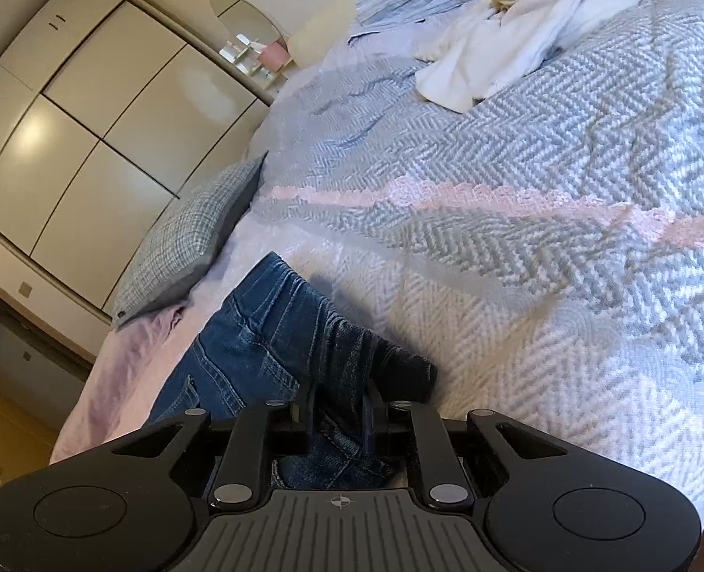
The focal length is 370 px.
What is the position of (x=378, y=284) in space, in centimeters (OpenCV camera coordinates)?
(1.5, -0.1, 21.1)

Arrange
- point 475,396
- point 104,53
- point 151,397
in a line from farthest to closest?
point 104,53, point 151,397, point 475,396

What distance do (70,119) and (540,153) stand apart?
250.1 centimetres

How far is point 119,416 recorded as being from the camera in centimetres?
68.1

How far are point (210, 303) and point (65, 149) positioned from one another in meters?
2.033

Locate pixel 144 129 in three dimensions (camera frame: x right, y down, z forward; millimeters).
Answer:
(-1246, -961, 1819)

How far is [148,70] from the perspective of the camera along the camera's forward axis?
1.736 m

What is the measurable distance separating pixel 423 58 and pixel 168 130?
198.9 cm

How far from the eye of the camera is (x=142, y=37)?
5.424 feet

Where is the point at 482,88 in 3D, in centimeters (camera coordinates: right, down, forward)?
(9.5, -14.3, 22.6)

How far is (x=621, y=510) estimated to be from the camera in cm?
4.2

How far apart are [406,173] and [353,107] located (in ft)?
1.168

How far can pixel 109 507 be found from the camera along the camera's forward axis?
44 millimetres

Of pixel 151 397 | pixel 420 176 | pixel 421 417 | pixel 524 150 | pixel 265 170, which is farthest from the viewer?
pixel 265 170

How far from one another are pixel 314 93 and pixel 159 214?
1.659 m

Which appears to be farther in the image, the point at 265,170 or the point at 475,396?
the point at 265,170

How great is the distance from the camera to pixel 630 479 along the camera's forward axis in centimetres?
4.9

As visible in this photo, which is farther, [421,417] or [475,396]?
[475,396]

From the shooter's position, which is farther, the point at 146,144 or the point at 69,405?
the point at 69,405

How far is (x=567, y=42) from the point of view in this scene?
0.605ft

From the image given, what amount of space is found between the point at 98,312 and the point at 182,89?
58.25 inches

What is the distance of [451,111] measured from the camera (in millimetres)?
299

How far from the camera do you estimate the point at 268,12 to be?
128.5 cm
